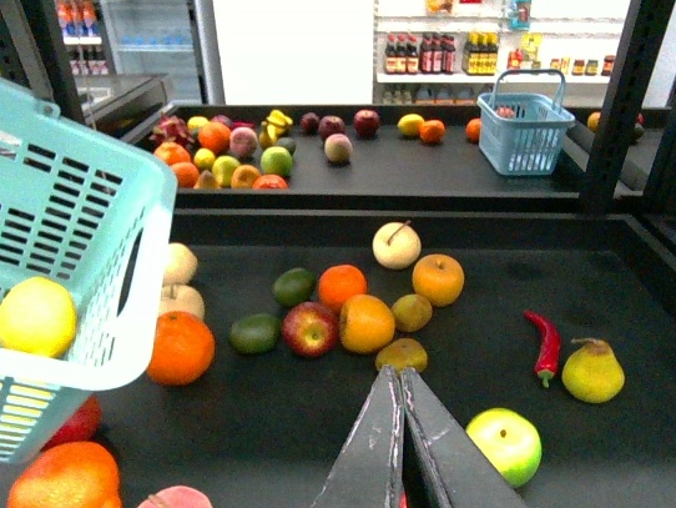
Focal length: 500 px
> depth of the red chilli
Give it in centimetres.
About 70.0 centimeters
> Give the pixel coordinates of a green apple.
(503, 444)
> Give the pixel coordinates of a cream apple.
(397, 246)
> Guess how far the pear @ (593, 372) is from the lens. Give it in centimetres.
About 61.0 centimeters
